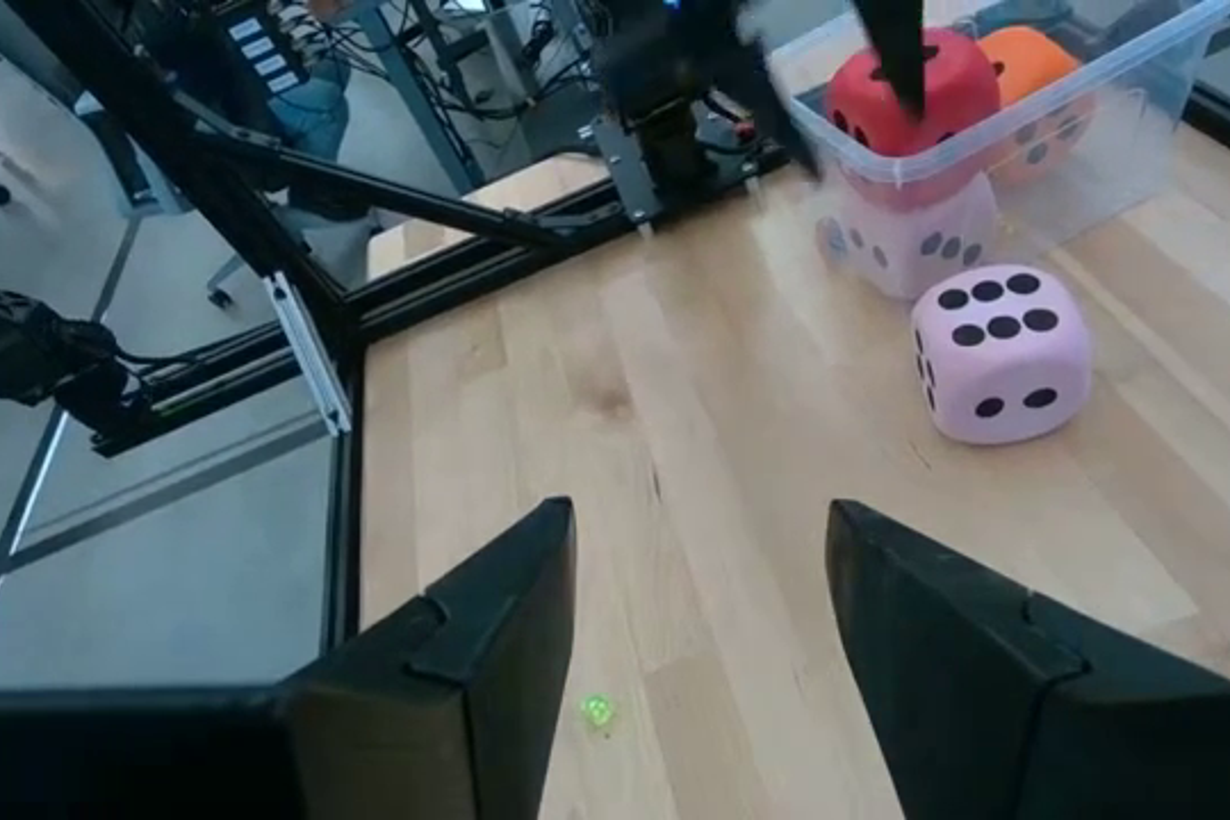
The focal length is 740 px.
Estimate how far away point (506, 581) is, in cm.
7.6
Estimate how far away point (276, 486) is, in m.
1.886
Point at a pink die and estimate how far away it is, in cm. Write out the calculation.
Position in the image: (1001, 333)
Edge pixels: (981, 270), (1026, 437)
Apparent size = √((1026 − 981)² + (437 − 270)²) = 173 px
Physical size ≈ 10.2 cm
Distance from the camera = focal length × physical size / apparent size = 740 × 10.2 / 173 = 43.6 cm
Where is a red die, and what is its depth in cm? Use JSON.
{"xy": [960, 87], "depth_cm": 42.1}
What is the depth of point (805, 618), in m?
0.421
